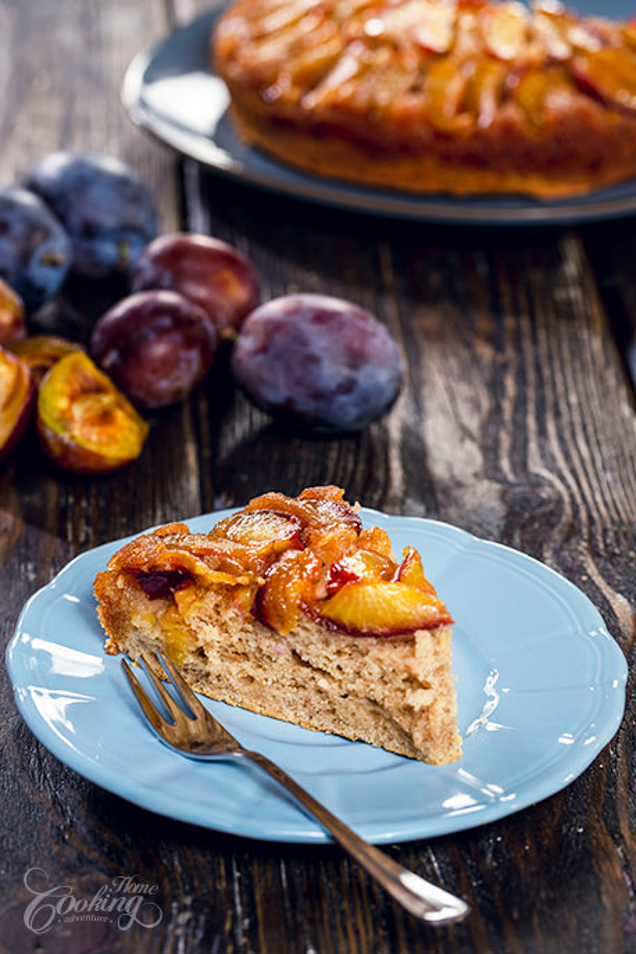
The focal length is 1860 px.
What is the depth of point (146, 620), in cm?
61.7
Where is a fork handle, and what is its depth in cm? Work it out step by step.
Location: (372, 857)
Opposite edges: (242, 751), (453, 921)
Size in the image = sqrt((453 - 242)^2 + (921 - 751)^2) = 271 px
True size: about 7.7 cm
Depth = focal length * true size / size in the image = 1860 * 7.7 / 271 = 52.8 cm
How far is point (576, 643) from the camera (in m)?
0.617
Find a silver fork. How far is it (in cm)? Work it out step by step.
Location: (222, 745)
Opposite edges: (122, 664), (458, 919)
Size in the image = sqrt((458 - 122)^2 + (919 - 664)^2) = 422 px
True size: about 12.4 cm
Depth = focal length * true size / size in the image = 1860 * 12.4 / 422 = 54.7 cm
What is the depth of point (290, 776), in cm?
57.0
